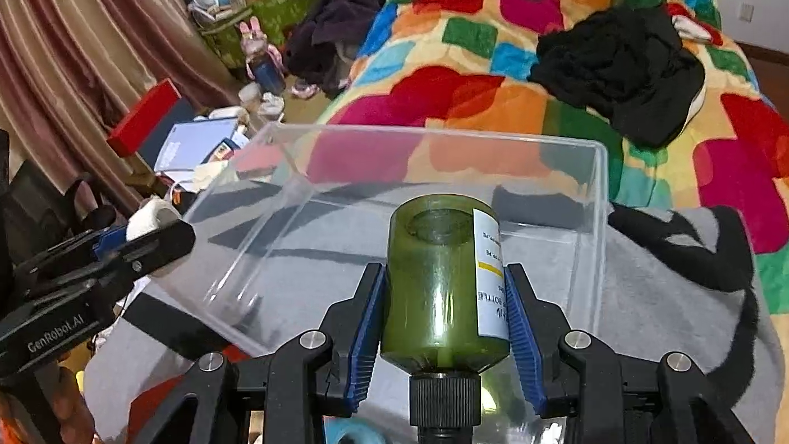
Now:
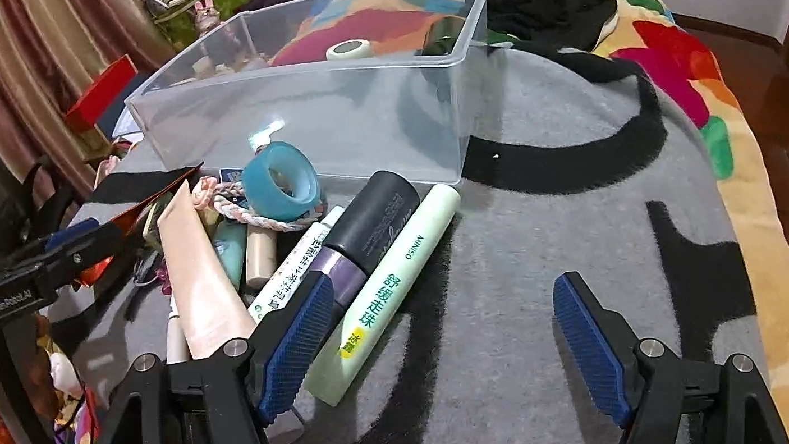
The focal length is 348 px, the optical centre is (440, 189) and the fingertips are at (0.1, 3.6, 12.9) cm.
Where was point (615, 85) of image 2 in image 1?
[719, 294]
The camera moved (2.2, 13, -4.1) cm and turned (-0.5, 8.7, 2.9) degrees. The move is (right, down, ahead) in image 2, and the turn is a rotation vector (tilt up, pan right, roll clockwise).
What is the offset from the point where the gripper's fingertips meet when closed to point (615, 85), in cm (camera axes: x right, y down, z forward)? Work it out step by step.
Same point in image 1: (719, 294)
Lens distortion: too large to triangulate
Estimated depth: about 21.9 cm
Right of the camera: about 12.6 cm
Down from the camera: about -7.5 cm
Offset = (right, down, depth) - fingertips = (12.6, -7.5, 21.9) - (0.1, 3.6, 12.9) = (12.5, -11.1, 9.0) cm
Between the fingers? no
